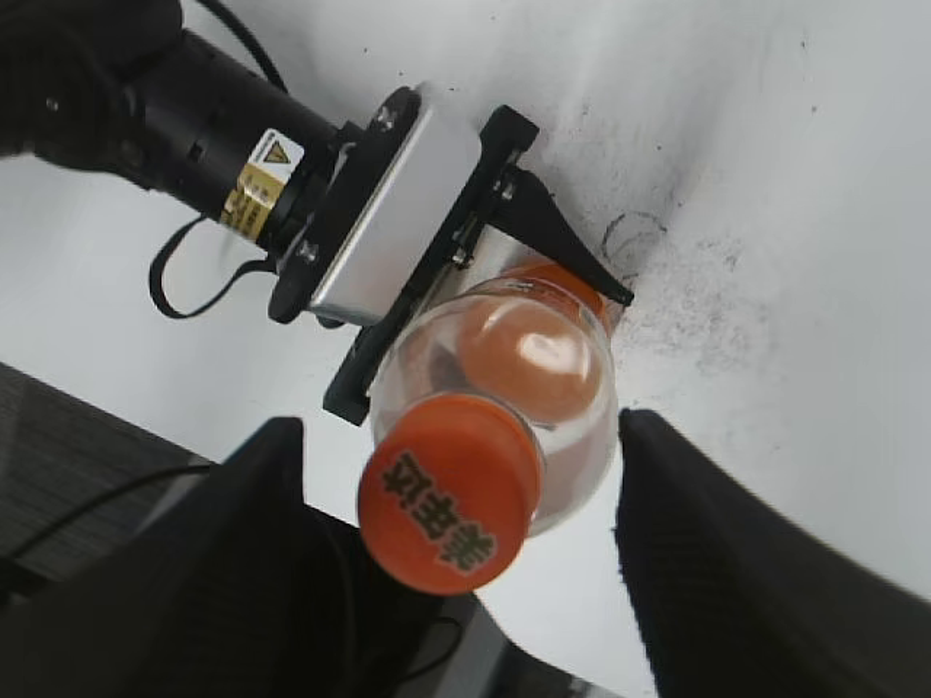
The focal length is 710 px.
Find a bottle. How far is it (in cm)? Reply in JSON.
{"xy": [496, 400], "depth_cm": 12.1}
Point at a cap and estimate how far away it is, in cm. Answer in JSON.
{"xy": [451, 483], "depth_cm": 10.8}
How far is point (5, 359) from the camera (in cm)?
40.7
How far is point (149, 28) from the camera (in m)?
0.242
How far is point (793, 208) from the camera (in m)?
0.316
